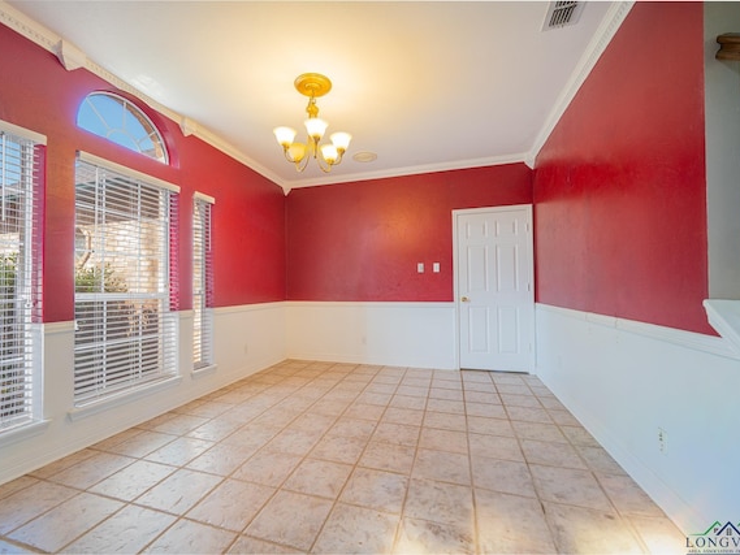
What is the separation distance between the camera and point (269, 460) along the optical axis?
6.53 feet

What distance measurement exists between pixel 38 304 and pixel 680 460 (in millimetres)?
3576

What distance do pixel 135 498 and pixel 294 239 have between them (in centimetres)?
371

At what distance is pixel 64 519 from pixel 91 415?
2.89ft

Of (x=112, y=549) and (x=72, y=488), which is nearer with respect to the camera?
(x=112, y=549)

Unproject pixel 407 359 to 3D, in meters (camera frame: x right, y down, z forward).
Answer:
(0.50, 1.13, 4.39)

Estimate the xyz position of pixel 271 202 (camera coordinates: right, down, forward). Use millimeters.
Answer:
(-1436, -1082, 4485)

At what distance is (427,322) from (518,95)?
2727 mm

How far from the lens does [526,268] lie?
158 inches

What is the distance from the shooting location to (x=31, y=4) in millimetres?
1715

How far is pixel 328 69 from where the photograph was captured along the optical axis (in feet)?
7.47

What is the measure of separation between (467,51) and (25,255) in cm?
315

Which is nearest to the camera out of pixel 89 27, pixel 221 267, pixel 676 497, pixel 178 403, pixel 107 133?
pixel 676 497

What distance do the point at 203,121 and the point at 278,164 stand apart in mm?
1185

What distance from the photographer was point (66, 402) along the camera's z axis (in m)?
2.01

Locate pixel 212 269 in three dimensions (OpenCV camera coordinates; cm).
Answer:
(-173, -8, 337)

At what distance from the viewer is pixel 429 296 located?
14.3 ft

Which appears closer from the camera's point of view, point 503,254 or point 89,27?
point 89,27

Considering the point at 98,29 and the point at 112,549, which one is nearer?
the point at 112,549

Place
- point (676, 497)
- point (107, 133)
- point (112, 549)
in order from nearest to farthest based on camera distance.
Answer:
point (112, 549) → point (676, 497) → point (107, 133)

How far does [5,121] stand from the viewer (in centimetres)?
174

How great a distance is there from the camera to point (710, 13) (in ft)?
4.32

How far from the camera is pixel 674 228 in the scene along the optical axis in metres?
1.52
